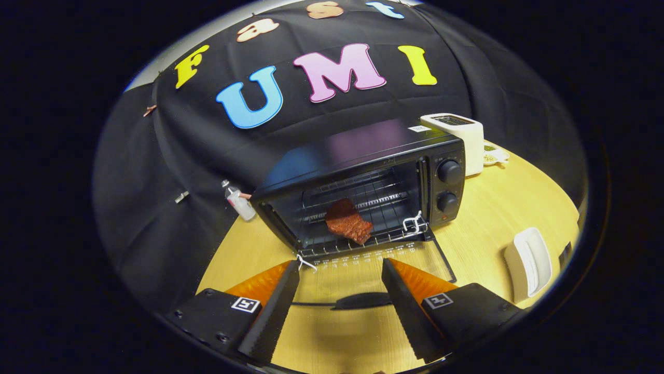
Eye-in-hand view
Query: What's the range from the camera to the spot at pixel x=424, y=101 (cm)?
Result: 64.0
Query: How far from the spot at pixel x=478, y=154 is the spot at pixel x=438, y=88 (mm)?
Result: 596
